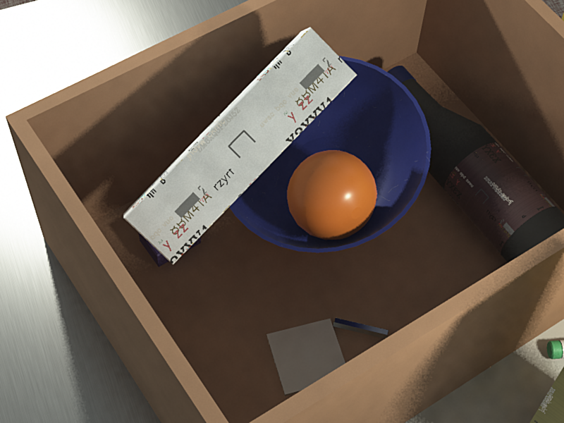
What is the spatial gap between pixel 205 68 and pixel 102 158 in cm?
10.9

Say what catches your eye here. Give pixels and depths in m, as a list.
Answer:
- box (239, 145): 0.782 m

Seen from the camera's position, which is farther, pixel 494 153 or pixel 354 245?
pixel 494 153

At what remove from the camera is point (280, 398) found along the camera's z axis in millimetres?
853

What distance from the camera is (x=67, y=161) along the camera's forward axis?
2.781ft

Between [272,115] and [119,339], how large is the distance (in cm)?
20.5

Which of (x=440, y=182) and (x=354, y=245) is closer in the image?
(x=354, y=245)

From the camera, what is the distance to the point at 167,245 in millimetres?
780

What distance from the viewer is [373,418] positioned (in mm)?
784

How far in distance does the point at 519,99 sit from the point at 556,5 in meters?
1.08

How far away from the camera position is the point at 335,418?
727 mm

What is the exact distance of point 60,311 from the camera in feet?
2.92

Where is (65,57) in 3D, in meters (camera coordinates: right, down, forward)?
(-0.203, -0.145, 1.030)

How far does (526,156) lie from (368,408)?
0.32 meters

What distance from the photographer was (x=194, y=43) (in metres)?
0.83

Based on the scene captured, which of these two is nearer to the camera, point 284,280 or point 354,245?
point 354,245

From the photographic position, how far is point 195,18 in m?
1.06

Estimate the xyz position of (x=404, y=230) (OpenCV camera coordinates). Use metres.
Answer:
(0.104, 0.017, 0.936)
